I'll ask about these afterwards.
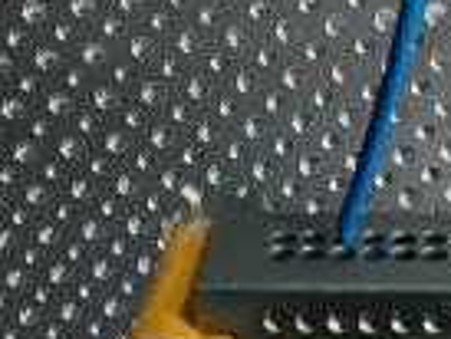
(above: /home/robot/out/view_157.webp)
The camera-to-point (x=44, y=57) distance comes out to 16.4in.
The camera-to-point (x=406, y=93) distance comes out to 15.7in.
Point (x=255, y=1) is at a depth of 15.4in.
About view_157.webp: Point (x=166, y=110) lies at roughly 16.5in from the camera.
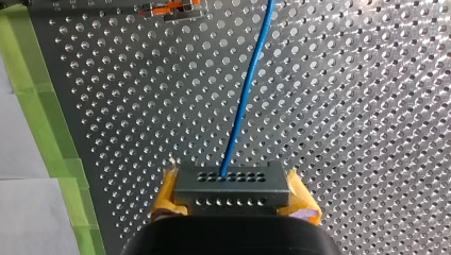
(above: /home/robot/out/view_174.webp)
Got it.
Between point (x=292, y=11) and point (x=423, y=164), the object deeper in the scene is point (x=423, y=164).
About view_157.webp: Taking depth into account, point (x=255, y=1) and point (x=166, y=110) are 2.4in apart.
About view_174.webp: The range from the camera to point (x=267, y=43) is 14.4in.
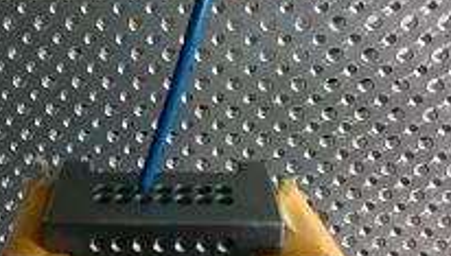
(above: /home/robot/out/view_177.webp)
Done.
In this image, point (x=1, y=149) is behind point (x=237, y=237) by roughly 12.6in.
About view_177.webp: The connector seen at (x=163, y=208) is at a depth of 4.9in.
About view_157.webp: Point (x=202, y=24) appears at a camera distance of 15.7in.
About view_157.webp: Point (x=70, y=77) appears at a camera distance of 16.5in.
